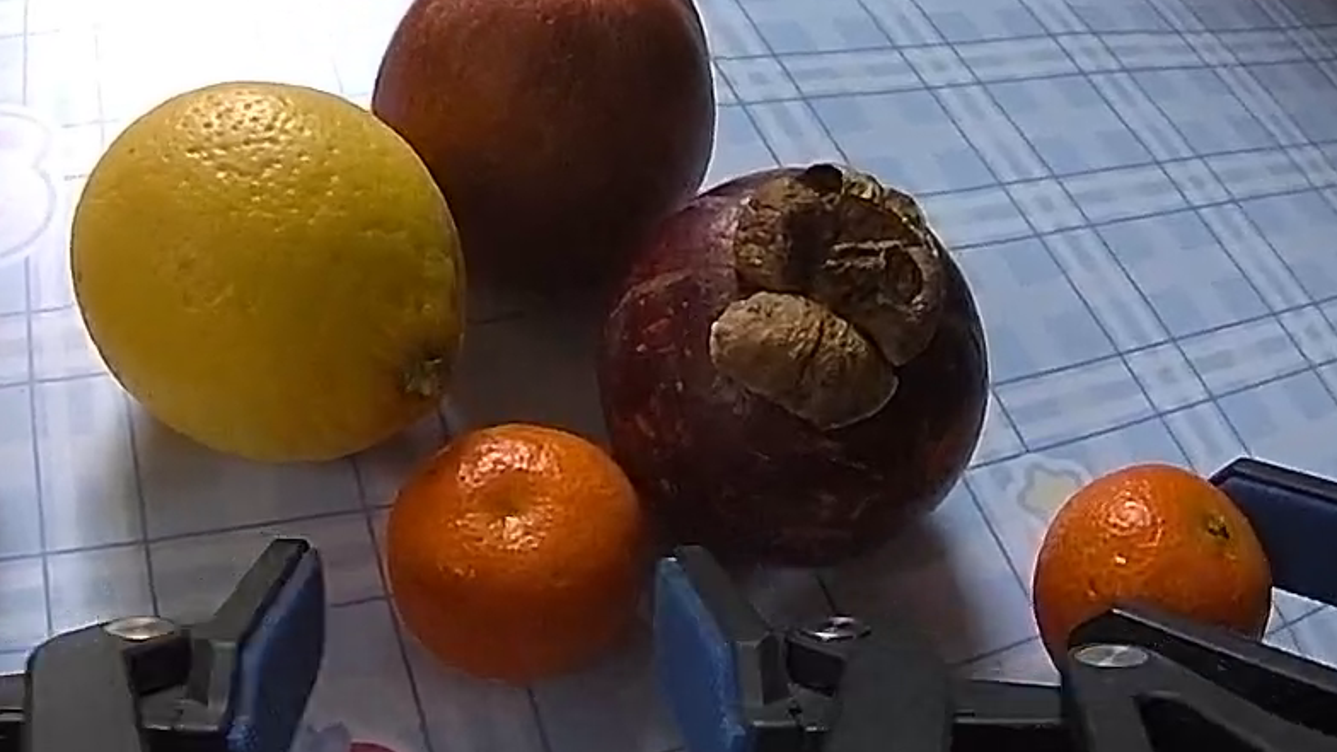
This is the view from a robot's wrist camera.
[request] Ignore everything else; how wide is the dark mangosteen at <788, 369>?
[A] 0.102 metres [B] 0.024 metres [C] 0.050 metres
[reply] [C] 0.050 metres
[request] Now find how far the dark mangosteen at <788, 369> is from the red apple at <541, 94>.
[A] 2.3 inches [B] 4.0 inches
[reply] [A] 2.3 inches
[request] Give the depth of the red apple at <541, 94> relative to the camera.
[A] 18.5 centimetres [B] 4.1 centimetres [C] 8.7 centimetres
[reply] [A] 18.5 centimetres
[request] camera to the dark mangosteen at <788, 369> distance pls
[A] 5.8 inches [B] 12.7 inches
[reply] [A] 5.8 inches
